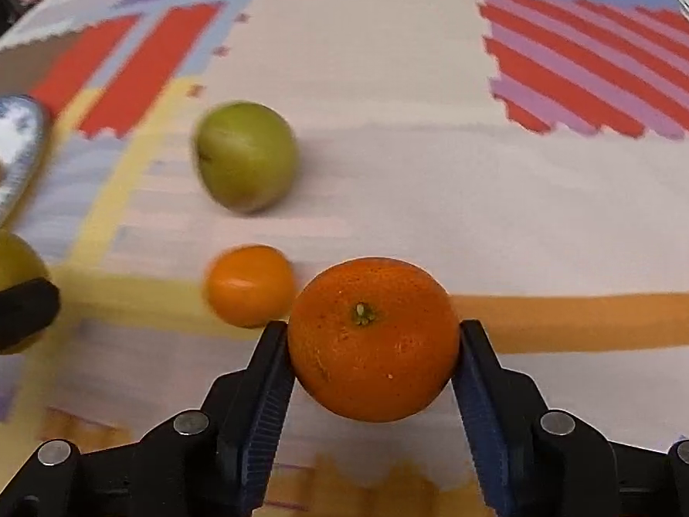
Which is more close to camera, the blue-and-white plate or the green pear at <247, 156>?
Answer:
The green pear
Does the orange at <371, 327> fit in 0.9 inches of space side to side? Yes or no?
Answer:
No
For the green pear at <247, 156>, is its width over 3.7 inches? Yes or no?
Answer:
No
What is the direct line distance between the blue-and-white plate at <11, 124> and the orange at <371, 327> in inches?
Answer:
13.6 inches
